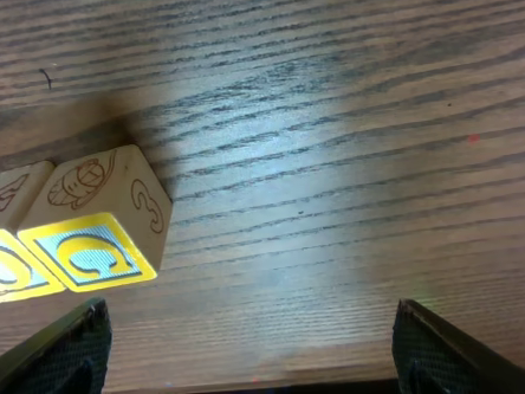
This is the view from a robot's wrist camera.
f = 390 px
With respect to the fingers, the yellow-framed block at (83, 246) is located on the left.
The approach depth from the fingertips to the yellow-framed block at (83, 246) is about 1.6 cm.
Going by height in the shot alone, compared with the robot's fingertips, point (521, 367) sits lower.
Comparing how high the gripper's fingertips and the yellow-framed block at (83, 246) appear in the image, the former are lower.
